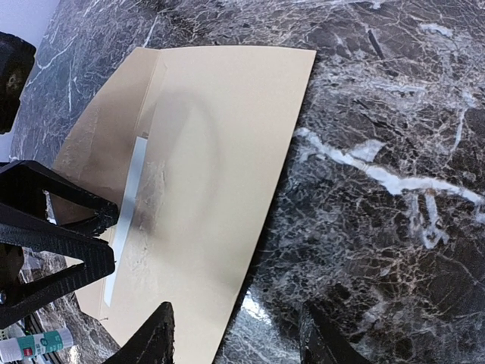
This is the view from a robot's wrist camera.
How long is a straight line from the fingertips to the envelope near x=183, y=138, in cm?
Answer:
Around 9.1 cm
How long is a straight line from the fingertips to the narrow white strip near x=135, y=170, in cm?
Answer:
Around 10.5 cm
